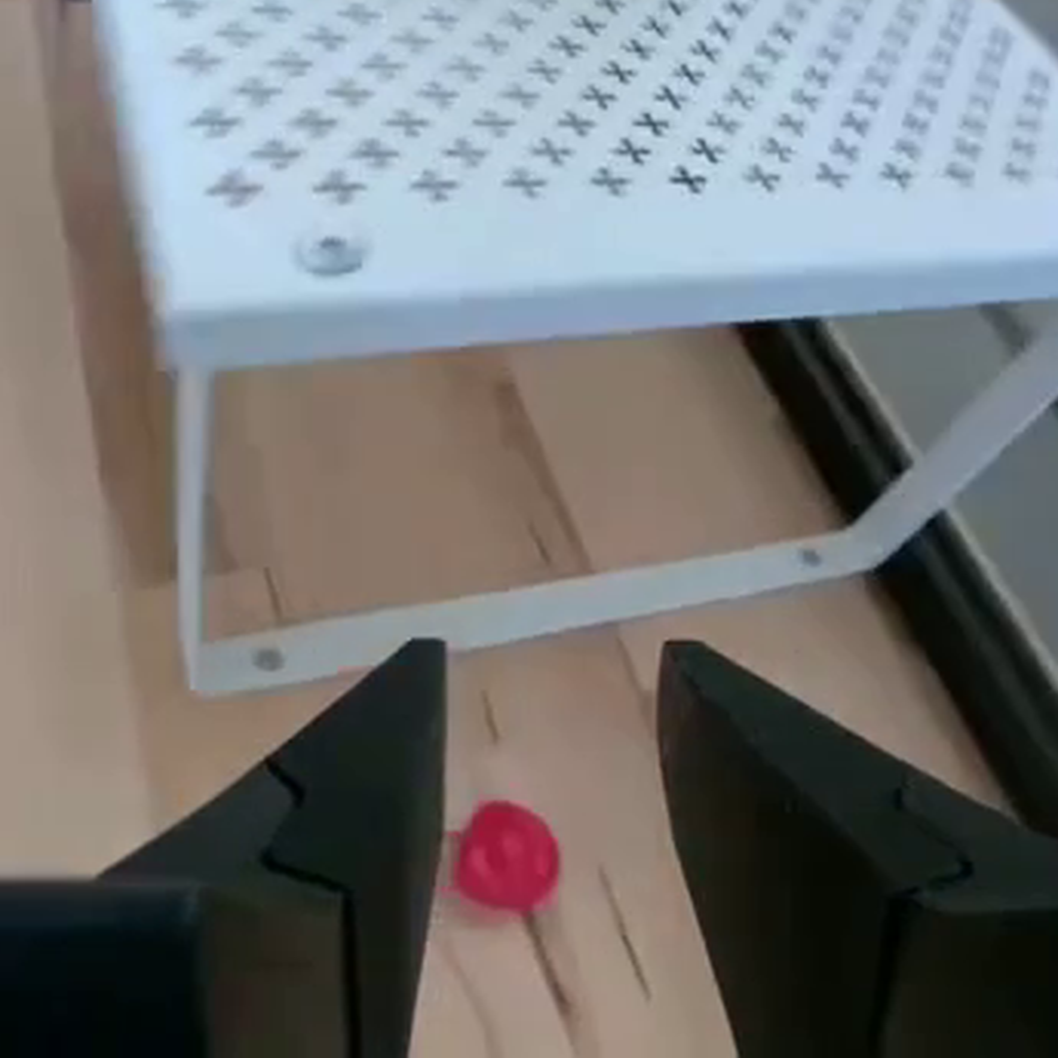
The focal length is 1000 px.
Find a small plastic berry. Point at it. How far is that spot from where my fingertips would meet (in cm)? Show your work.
Where the fingertips would meet: at (563, 676), depth: about 10.9 cm
Small plastic berry: at (510, 857), depth: about 23.0 cm
Ahead = object depth - fingertip depth = 23.0 - 10.9 = 12.1 cm
Right of the fingertips: about 0.0 cm
Down from the fingertips: about 6.3 cm
Distance = sqrt(ahead^2 + right^2 + down^2) = sqrt(12.1^2 + 0.0^2 + 6.3^2) = 13.6 cm
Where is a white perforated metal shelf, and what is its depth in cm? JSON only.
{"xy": [611, 139], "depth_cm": 18.1}
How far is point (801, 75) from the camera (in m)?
0.211
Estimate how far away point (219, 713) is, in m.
0.245
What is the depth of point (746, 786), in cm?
8.0
